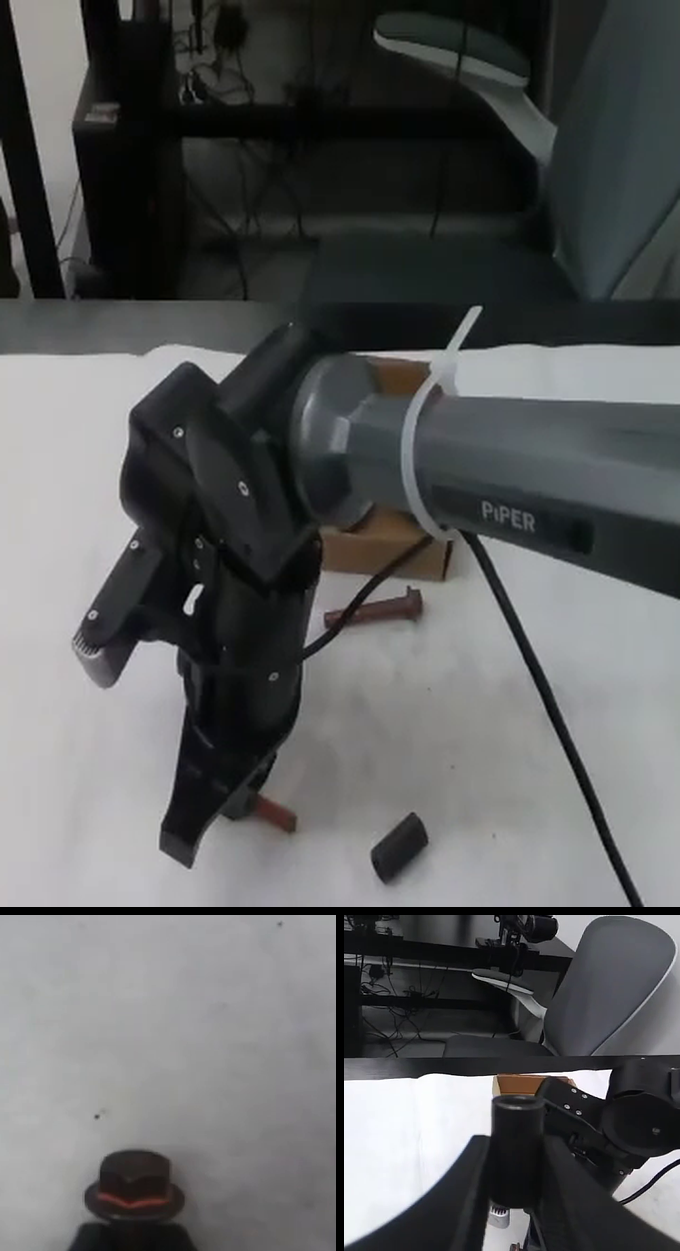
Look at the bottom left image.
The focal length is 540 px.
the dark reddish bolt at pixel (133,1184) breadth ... 1.8 centimetres
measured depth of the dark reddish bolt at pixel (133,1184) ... 10.8 centimetres
